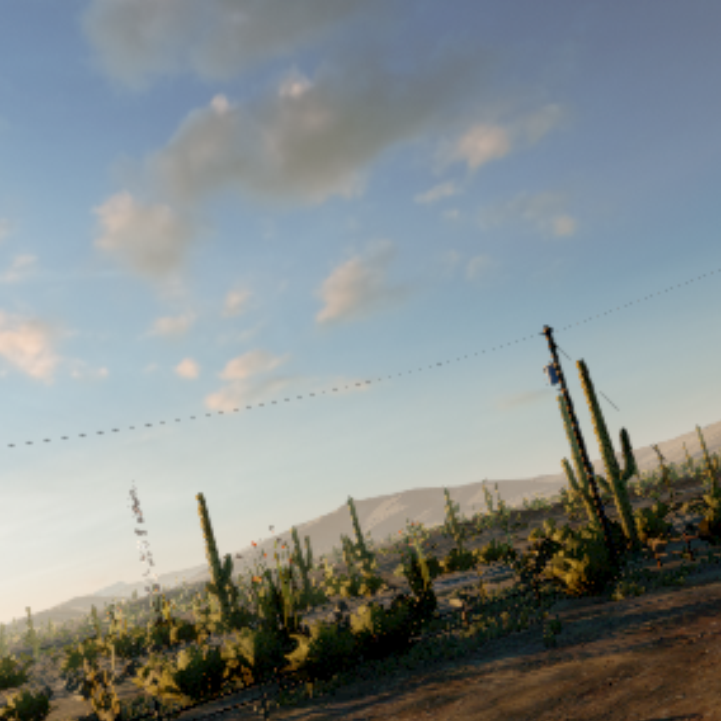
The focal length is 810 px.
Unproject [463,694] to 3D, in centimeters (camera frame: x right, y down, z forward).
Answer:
(194, 616, 1443)

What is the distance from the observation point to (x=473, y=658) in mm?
17962

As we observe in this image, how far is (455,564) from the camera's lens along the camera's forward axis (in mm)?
64827

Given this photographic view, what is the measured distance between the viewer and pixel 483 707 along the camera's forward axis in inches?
505

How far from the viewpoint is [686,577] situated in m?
21.4

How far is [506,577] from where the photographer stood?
4309 cm

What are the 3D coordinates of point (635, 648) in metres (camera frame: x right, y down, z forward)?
(4.98, 5.27, 13.69)

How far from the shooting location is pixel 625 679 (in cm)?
1174

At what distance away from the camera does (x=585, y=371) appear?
1424 inches

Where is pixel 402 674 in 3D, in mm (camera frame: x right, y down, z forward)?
(1116, 7485, 18979)

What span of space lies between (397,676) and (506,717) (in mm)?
7737

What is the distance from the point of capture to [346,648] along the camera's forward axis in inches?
811

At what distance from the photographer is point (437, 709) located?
13594 mm
